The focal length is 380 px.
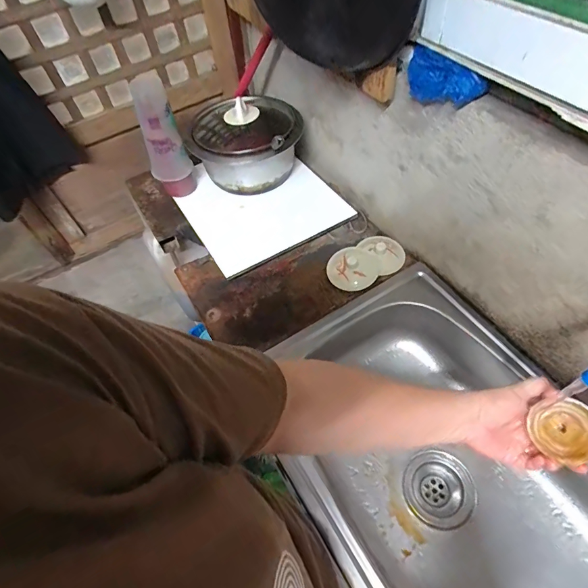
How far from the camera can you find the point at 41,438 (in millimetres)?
140

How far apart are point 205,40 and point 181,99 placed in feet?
0.46

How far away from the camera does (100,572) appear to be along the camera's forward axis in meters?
0.14

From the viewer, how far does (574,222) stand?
437 millimetres

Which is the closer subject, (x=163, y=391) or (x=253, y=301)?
(x=163, y=391)

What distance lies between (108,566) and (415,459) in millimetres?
605

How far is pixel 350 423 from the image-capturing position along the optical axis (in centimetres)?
36.0

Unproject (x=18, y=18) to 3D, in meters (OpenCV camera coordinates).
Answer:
(-0.509, -0.509, 0.697)

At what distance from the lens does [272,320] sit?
26.71 inches

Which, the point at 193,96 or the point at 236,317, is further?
the point at 193,96

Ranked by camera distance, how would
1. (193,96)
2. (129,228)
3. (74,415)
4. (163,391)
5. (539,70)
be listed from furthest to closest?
(129,228) → (193,96) → (539,70) → (163,391) → (74,415)

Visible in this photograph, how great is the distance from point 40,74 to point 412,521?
1.10 metres

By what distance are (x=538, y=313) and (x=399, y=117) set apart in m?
0.36

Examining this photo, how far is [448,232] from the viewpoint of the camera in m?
0.62

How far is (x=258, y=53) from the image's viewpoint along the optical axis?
74.3 centimetres

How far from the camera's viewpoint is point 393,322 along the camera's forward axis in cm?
69.1

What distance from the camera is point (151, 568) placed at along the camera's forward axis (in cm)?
16.3

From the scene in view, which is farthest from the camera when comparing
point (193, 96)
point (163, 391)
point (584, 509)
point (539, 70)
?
point (193, 96)

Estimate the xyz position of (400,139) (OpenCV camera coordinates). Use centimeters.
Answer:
(17.2, -25.0, 61.1)

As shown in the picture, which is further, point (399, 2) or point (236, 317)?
point (236, 317)

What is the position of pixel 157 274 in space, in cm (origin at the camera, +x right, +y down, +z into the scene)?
(-45.3, -6.4, 125.4)

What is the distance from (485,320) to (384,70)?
0.42 metres

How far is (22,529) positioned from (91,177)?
3.322 feet
